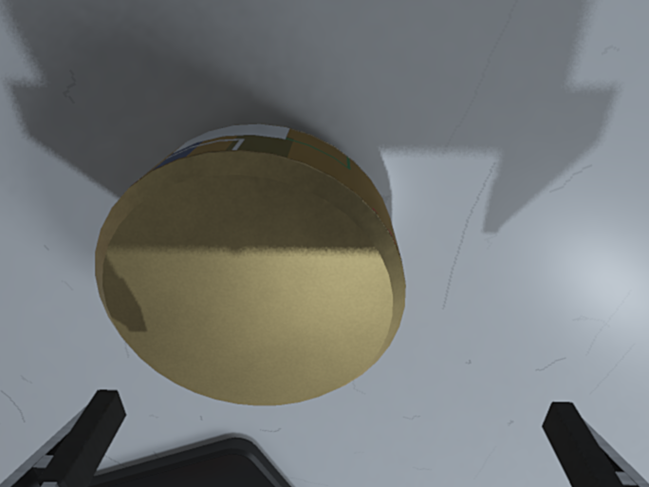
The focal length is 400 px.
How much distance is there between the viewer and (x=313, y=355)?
0.376ft

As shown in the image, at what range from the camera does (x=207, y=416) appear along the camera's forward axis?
7.23 inches

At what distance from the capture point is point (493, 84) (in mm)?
110

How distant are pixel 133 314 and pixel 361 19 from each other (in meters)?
0.100

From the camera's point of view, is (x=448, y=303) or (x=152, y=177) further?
(x=448, y=303)

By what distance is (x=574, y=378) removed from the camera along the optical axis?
16.6 cm

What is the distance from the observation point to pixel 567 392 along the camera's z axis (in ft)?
0.558

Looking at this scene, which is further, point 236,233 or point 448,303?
point 448,303

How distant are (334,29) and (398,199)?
53mm

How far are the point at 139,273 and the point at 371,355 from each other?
0.219ft

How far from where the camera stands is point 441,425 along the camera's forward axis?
0.600 feet

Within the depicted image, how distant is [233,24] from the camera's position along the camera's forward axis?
0.342 ft

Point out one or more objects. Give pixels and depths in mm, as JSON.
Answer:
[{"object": "can", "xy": [253, 267], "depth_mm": 100}]

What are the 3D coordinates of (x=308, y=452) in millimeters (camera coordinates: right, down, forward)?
(-8, 102, 195)

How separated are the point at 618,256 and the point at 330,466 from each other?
160 millimetres

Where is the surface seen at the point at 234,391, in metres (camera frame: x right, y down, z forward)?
(-0.028, 0.046, 0.123)

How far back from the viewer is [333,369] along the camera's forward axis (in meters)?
0.117

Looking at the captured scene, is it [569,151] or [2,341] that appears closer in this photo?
[569,151]
